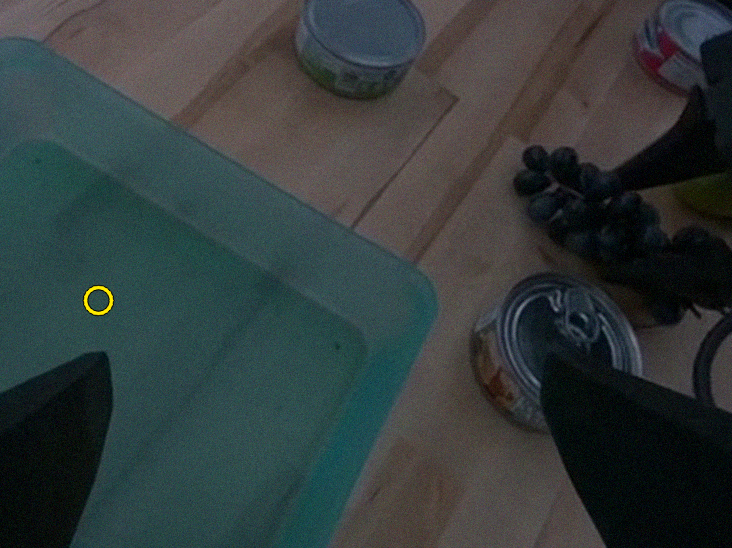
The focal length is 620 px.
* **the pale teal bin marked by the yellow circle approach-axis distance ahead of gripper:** 8.0 in
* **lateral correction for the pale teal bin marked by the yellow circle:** Left by 4.1 in
